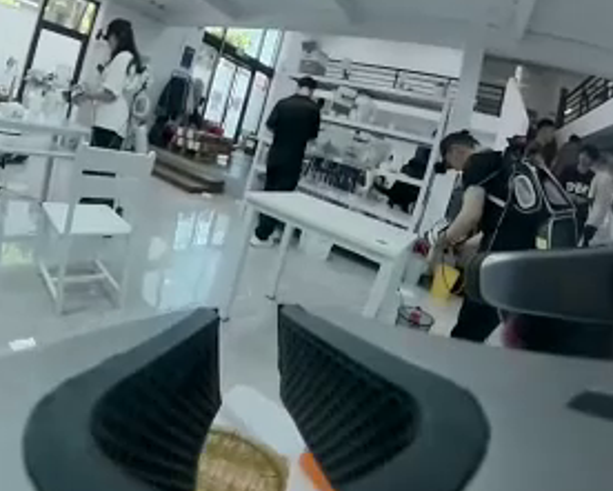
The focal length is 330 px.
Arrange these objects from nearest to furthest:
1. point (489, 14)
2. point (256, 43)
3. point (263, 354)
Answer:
point (263, 354) → point (489, 14) → point (256, 43)

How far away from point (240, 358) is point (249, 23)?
429.7 centimetres

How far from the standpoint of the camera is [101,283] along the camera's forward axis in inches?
68.91

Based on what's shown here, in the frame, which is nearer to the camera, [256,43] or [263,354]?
[263,354]

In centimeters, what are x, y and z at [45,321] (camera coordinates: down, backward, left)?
(41.9, -129.7, 114.9)

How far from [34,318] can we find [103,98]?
1523 mm

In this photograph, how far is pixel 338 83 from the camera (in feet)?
10.653

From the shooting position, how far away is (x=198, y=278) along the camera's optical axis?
7.409ft

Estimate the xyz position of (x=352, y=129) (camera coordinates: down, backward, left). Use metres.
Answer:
(-1.182, -3.376, -0.503)

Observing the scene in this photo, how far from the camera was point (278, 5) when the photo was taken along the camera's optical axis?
3.539 metres

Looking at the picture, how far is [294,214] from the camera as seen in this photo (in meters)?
1.615

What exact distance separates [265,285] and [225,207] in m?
1.893

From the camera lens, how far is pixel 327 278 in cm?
299.5

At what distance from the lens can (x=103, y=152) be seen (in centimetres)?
119.3

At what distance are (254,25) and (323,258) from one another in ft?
10.872

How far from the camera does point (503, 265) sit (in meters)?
0.147

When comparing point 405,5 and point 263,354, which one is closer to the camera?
point 263,354

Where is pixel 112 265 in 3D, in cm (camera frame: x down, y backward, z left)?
(18.4, -197.3, 122.4)

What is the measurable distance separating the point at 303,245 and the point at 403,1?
9.108ft

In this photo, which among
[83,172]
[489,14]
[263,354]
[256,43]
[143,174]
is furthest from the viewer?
[256,43]

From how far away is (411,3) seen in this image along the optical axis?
112.25 inches

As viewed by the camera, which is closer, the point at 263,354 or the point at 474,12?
the point at 263,354

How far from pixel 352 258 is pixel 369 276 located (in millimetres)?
398
